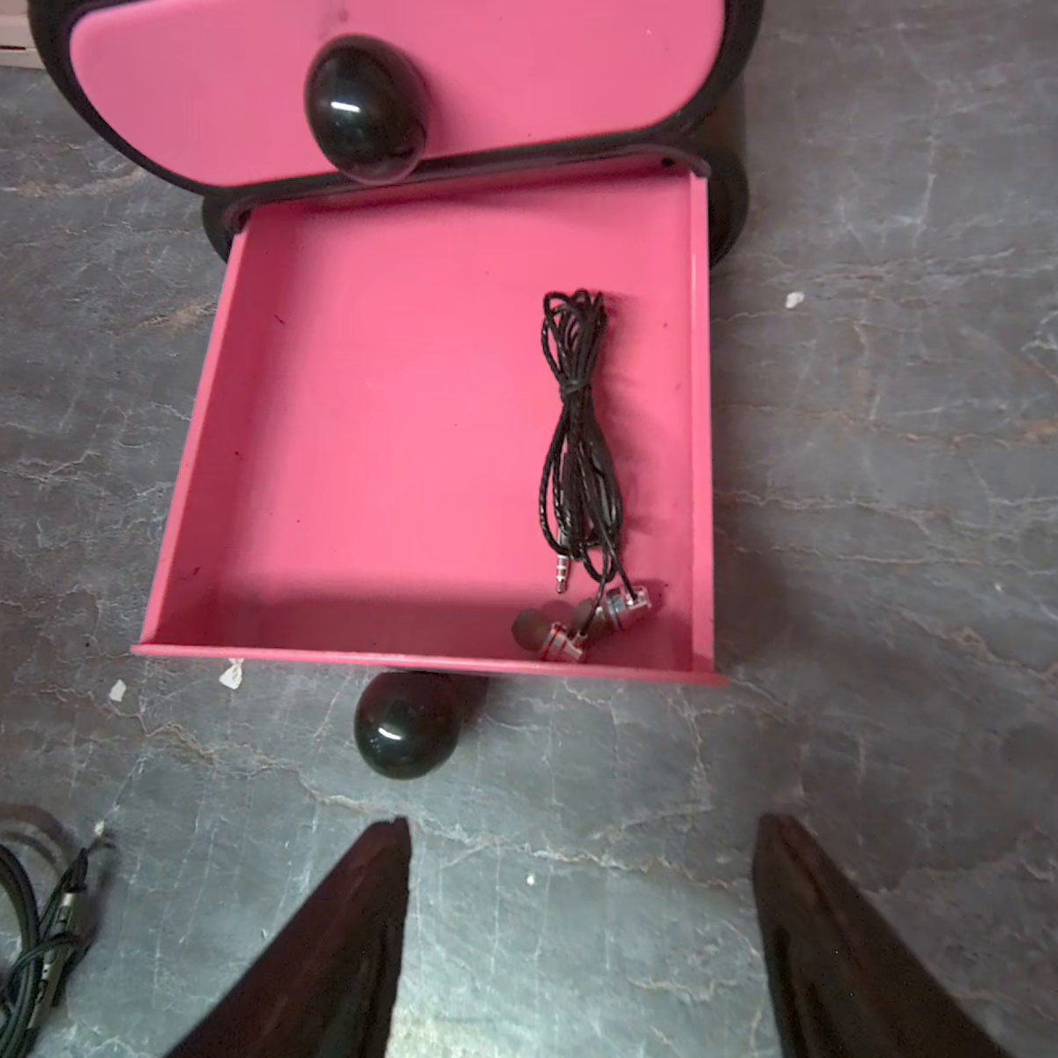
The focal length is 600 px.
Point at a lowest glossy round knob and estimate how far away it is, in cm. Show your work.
Pixel: (364, 97)
Edges: (306, 110), (428, 110)
Size in pixels = 428 - 306 = 122 px
Physical size ≈ 3.0 cm
Distance = focal length * physical size / size in pixels = 600 * 3.0 / 122 = 14.8 cm
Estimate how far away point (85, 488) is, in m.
0.259
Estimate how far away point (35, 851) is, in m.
0.209
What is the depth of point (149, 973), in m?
0.188
